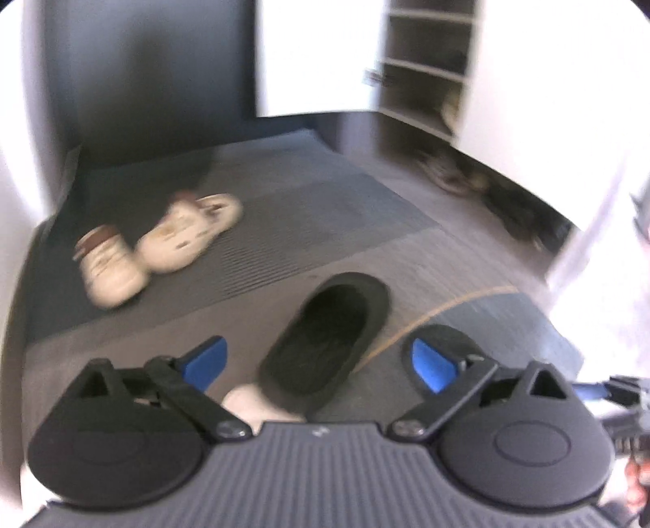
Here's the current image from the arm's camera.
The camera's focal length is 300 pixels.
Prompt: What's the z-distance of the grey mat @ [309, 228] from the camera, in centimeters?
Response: 66.3

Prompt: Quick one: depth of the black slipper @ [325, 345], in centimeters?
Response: 41.1

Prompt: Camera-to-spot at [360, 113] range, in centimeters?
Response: 93.0

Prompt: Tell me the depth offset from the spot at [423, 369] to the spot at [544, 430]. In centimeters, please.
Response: -7.7

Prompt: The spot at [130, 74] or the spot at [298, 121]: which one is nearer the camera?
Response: spot at [130, 74]

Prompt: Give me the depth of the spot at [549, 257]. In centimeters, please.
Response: 67.6

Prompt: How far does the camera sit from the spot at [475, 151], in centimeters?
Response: 64.8

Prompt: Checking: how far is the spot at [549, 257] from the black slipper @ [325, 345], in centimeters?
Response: 70.1

